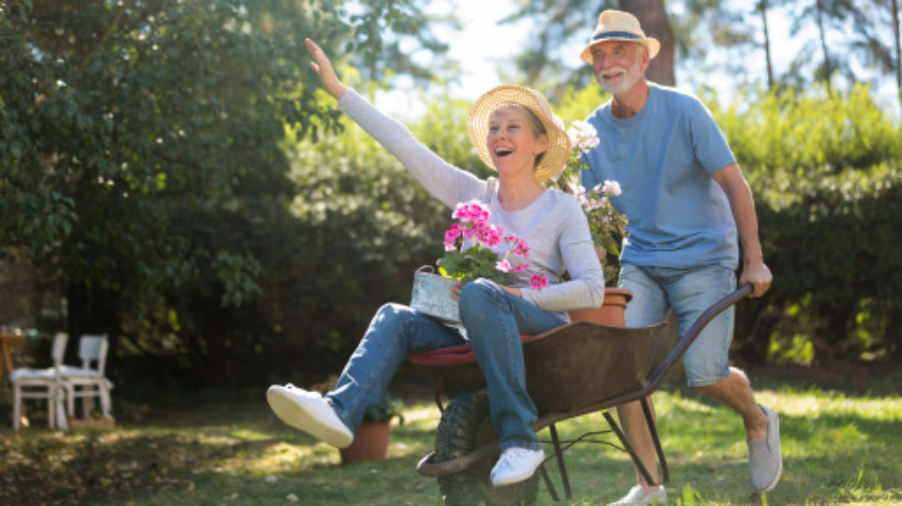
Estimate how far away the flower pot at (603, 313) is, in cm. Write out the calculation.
Endpoints: (569, 313), (624, 320)
True size: about 17.5 cm
Size in the image = sqrt((624 - 569)^2 + (320 - 313)^2) = 55 px
Focal length: about 1030 px
Depth = focal length * true size / size in the image = 1030 * 17.5 / 55 = 327.7 cm
